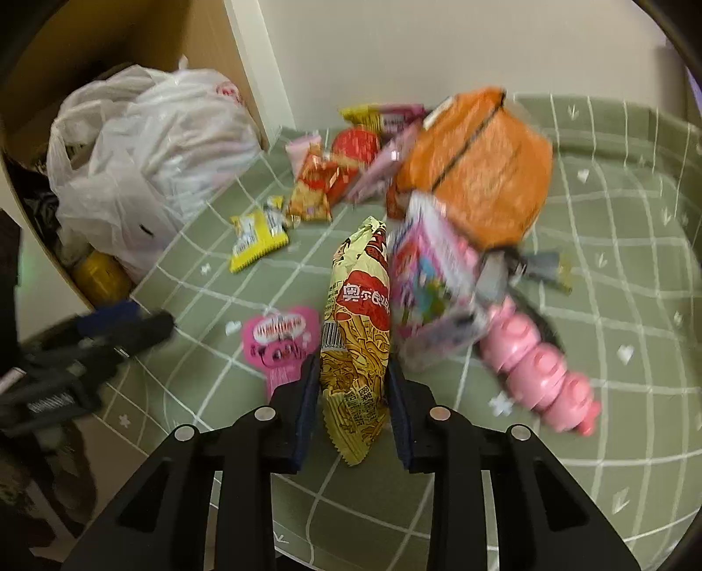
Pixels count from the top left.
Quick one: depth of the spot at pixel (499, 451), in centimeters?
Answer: 6.3 centimeters
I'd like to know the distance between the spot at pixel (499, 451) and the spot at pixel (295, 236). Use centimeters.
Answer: 25.4 centimeters
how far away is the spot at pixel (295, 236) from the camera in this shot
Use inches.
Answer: 10.6 inches
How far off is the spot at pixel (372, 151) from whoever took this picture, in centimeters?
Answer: 26.9 centimeters
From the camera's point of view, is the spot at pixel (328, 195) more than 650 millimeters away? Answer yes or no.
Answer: no
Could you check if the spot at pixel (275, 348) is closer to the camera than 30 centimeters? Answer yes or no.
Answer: yes
